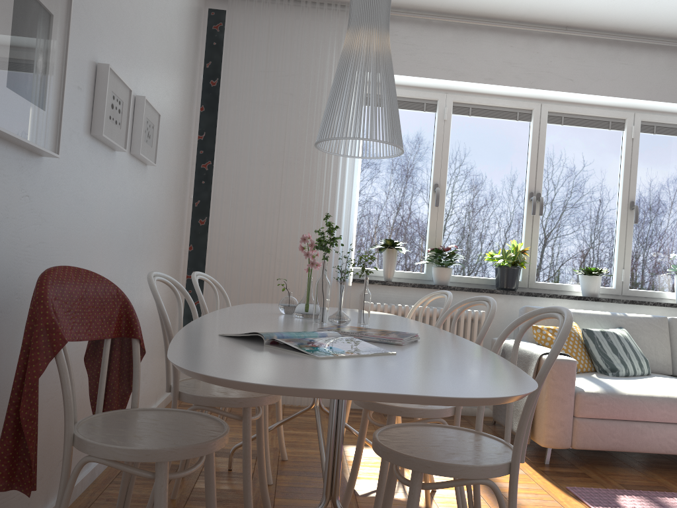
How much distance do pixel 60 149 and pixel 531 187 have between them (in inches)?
143

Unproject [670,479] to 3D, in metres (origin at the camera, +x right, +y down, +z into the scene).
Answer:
(1.78, 1.16, 3.14)

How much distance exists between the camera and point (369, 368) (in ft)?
4.02

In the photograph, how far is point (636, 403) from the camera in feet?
10.5

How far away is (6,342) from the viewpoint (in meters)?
1.68

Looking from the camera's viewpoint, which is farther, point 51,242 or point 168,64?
point 168,64

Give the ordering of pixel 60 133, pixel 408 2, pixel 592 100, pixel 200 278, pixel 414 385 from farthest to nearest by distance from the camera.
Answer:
pixel 592 100 > pixel 408 2 > pixel 200 278 > pixel 60 133 > pixel 414 385

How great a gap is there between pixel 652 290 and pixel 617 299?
21.2 inches

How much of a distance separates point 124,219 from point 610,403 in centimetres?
270

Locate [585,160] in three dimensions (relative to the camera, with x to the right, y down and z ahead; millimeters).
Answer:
(1959, -823, 4650)

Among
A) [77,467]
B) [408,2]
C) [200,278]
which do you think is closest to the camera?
[77,467]

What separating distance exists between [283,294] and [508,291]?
1.64 metres

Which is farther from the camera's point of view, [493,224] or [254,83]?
[493,224]

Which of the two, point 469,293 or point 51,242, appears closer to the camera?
point 51,242

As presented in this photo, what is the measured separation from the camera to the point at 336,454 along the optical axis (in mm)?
1536

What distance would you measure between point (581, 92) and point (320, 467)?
3330mm

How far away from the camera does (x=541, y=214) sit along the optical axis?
4499 millimetres

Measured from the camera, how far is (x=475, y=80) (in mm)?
4336

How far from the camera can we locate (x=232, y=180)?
4.13m

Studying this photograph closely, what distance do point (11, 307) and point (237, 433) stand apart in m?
1.92

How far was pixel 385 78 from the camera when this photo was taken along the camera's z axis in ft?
6.02

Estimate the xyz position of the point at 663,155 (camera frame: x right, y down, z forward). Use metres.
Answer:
(2.60, -0.87, 4.70)

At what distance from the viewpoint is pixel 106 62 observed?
7.56ft
